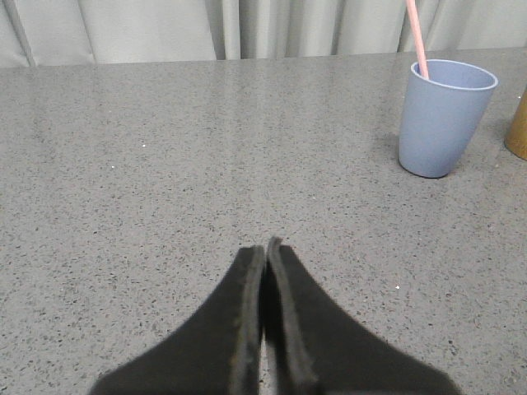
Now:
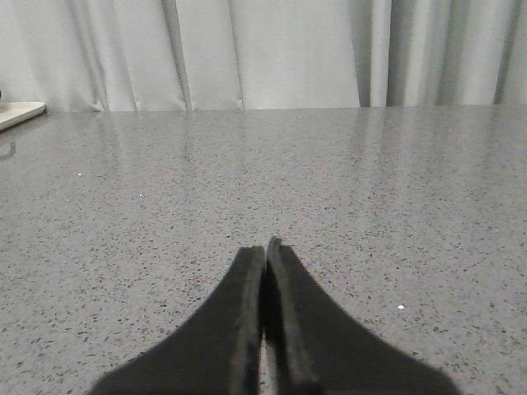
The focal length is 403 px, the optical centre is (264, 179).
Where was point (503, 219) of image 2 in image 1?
[320, 186]
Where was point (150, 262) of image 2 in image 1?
[21, 271]
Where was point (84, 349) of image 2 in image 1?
out of view
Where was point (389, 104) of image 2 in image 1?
[242, 57]
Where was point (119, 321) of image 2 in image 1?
[4, 336]
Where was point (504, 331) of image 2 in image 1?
hidden
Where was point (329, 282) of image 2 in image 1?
[187, 266]
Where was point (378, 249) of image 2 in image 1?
[226, 228]
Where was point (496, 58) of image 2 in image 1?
[331, 13]
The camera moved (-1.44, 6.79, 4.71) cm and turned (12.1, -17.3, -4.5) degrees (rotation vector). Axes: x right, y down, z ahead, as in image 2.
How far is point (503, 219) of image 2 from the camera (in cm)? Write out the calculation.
In image 1: (320, 186)
Lens distortion: small
Corrected for the turn = (320, 186) rotated by (-12.1, 17.3, 4.5) degrees = (453, 289)
Shift in y = 289 - 219 = 70 px
Pixels from centre = 289 - 179 = 110 px
Depth = (focal length * move down - pixels from centre * move ahead) / shift = (403 * 6.79 - 110 * 4.71) / 70 = (2736.37 - 518.1) / 70 = 2218.27 / 70 = 31.7 cm
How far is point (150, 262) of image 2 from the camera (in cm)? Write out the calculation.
In image 1: (21, 271)
Lens distortion: small
Corrected for the turn = (21, 271) rotated by (-12.1, 17.3, 4.5) degrees = (147, 334)
Shift in y = 334 - 262 = 72 px
Pixels from centre = 334 - 179 = 155 px
Depth = (focal length * move down - pixels from centre * move ahead) / shift = (403 * 6.79 - 155 * 4.71) / 72 = (2736.37 - 730.05) / 72 = 2006.32 / 72 = 27.9 cm
